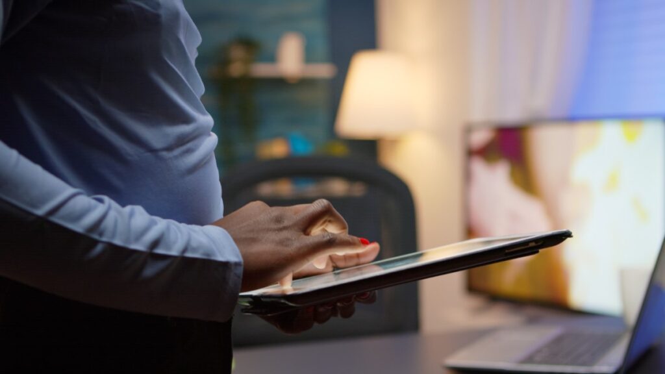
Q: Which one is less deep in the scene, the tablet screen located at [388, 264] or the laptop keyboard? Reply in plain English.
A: I'd say the tablet screen.
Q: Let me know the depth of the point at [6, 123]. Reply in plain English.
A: 87.2 cm.
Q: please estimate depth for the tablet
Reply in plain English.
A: I'd say 87.4 cm.
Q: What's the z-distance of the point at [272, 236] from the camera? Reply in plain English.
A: The point at [272, 236] sits about 86.2 cm away.
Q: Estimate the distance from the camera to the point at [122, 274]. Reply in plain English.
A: Depth: 83.0 cm.
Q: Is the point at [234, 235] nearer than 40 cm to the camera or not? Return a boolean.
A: False
